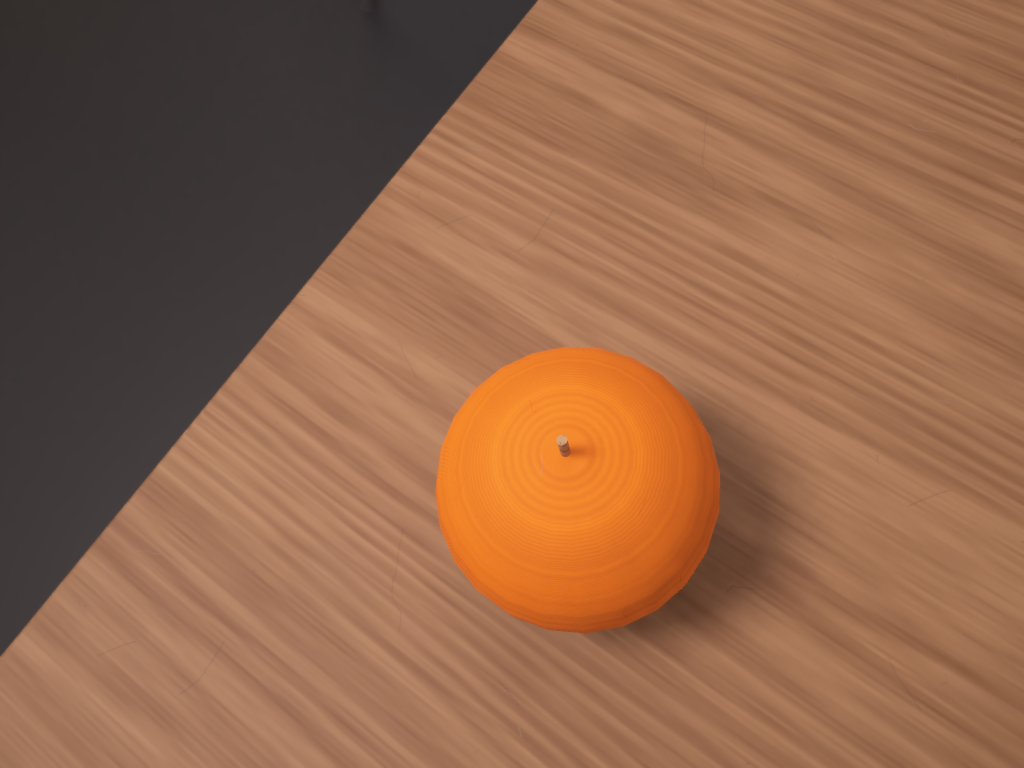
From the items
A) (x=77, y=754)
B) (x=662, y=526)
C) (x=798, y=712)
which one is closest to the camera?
(x=662, y=526)

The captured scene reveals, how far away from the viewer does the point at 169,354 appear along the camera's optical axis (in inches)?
46.96

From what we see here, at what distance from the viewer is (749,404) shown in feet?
0.93

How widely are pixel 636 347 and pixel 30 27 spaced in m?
1.52

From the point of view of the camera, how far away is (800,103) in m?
0.32

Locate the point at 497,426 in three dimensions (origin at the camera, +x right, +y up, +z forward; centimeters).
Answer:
(-0.4, -1.1, 22.1)

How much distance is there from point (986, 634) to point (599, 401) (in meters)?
0.14

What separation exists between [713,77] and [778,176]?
48 mm

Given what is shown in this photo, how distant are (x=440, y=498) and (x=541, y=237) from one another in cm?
11.9

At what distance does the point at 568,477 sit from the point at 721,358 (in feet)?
0.33

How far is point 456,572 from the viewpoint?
278 mm

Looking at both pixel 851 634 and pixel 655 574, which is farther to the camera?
pixel 851 634

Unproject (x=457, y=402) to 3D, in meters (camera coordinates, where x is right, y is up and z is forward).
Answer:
(-0.018, -0.006, 0.298)

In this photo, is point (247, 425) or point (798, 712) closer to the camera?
point (798, 712)

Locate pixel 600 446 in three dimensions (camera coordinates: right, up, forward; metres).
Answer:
(0.021, -0.015, 0.212)

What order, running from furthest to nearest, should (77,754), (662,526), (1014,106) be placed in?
1. (1014,106)
2. (77,754)
3. (662,526)

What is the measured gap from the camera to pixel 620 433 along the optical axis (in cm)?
21.4

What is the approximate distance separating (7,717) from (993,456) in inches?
12.49

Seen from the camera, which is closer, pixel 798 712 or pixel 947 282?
pixel 798 712

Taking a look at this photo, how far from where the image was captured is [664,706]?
25.6 cm

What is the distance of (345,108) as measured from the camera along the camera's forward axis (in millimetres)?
1294

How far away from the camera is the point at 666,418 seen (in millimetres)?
221

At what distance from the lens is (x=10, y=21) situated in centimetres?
145.1
